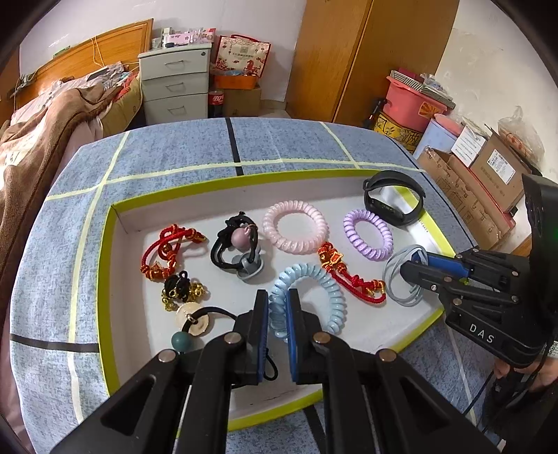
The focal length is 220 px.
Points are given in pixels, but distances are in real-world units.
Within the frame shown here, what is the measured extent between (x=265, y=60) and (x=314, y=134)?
4.361ft

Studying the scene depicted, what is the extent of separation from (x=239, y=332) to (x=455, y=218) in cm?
34.6

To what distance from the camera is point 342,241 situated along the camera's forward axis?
0.177 metres

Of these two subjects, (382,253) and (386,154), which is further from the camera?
(386,154)

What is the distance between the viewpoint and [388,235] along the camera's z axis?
0.599 feet

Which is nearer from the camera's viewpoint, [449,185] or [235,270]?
[235,270]

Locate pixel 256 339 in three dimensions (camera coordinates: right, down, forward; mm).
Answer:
(-8, 40, 79)

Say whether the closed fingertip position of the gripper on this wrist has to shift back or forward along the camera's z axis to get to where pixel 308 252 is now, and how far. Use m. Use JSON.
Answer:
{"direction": "forward", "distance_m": 0.035}

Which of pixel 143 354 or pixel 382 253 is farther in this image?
pixel 382 253

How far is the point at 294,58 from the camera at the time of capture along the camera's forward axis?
115.7 centimetres

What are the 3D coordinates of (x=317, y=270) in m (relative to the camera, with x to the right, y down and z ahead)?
(0.029, 0.020, 0.145)

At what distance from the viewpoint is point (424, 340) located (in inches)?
5.29

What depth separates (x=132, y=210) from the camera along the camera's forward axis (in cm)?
13.4

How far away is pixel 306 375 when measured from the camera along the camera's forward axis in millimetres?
65

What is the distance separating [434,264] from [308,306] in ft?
0.394

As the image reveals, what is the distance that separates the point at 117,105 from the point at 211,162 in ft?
3.007

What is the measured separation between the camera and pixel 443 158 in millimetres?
594

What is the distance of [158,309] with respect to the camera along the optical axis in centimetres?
11.9

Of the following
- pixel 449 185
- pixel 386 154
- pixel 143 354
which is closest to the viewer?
pixel 143 354

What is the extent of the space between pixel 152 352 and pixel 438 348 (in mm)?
223

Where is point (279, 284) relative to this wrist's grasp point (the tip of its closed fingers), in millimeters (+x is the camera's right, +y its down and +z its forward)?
(2, -7, 7)

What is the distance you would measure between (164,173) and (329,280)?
0.614ft

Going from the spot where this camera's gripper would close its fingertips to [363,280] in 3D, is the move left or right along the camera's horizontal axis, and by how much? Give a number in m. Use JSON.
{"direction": "right", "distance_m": 0.070}

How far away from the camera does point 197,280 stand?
136 mm

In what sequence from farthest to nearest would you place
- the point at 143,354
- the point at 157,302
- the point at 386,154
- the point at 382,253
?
the point at 386,154, the point at 382,253, the point at 157,302, the point at 143,354

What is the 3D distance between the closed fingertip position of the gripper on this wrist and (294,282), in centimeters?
1.8

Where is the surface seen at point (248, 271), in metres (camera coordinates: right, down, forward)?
(-0.017, 0.020, 0.136)
